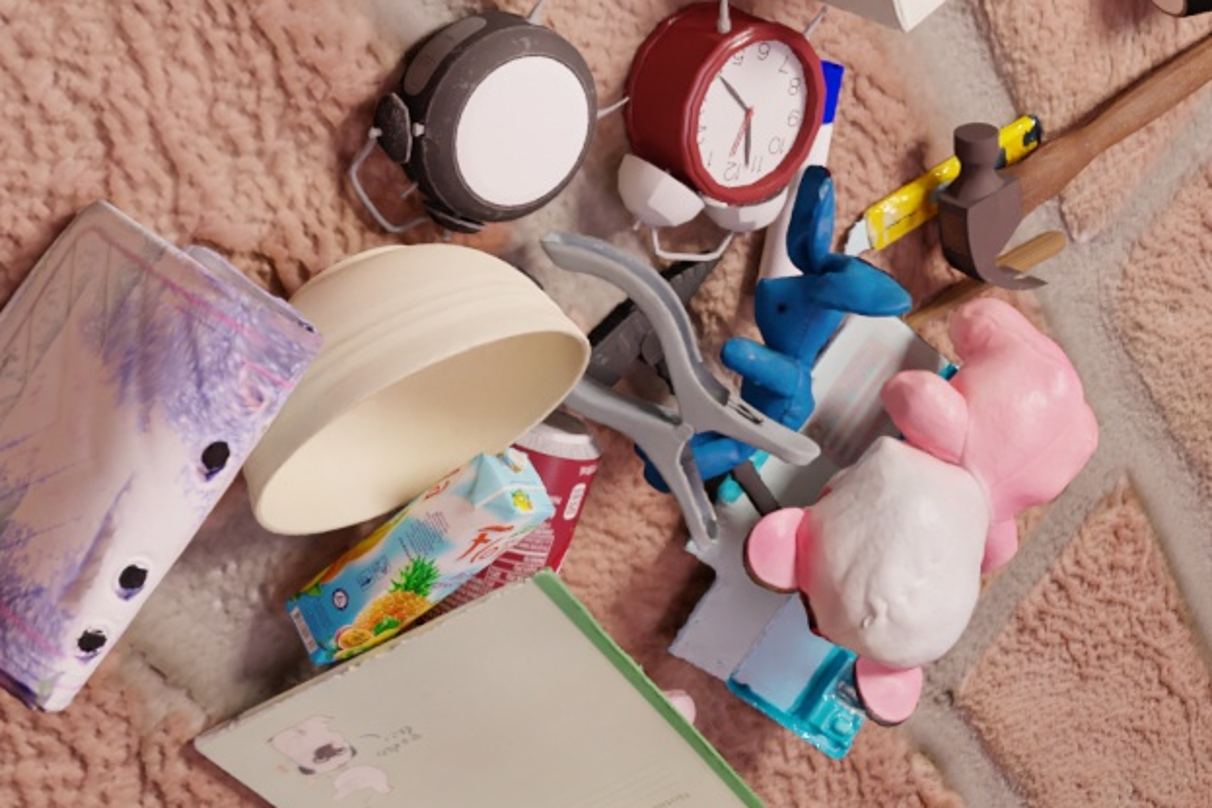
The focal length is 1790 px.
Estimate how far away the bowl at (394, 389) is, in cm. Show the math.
Edges: (254, 514), (582, 330)
Actual size across the view ≈ 15.8 cm
Size in pixels = √((582 - 254)² + (514 - 330)²) = 376 px
Depth = focal length · actual size / size in pixels = 1790 · 15.8 / 376 = 75.2 cm
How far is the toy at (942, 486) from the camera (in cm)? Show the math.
Edges: (1069, 359), (813, 634)
Actual size across the view ≈ 20.3 cm
Size in pixels = √((1069 - 813)² + (634 - 359)²) = 376 px
Depth = focal length · actual size / size in pixels = 1790 · 20.3 / 376 = 96.6 cm
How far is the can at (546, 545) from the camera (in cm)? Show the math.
Edges: (559, 410), (467, 602)
Actual size across the view ≈ 10.1 cm
Size in pixels = √((559 - 467)² + (602 - 410)²) = 213 px
Depth = focal length · actual size / size in pixels = 1790 · 10.1 / 213 = 84.9 cm
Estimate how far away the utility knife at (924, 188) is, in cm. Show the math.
Edges: (842, 249), (1040, 124)
Actual size across the view ≈ 13.5 cm
Size in pixels = √((1040 - 842)² + (249 - 124)²) = 234 px
Depth = focal length · actual size / size in pixels = 1790 · 13.5 / 234 = 103.3 cm
